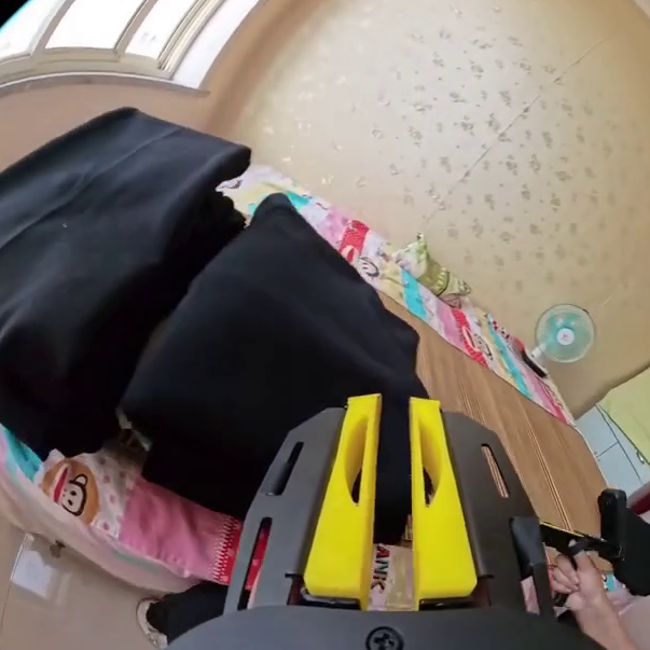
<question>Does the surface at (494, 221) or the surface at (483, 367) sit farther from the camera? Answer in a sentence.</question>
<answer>The surface at (494, 221) is more distant.</answer>
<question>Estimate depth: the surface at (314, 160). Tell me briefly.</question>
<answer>About 1.73 meters.</answer>
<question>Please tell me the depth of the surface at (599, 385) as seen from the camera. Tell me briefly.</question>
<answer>1.68 meters or so.</answer>
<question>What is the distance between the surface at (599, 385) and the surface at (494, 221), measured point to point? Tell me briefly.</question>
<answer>Somewhere around 1.55 meters.</answer>
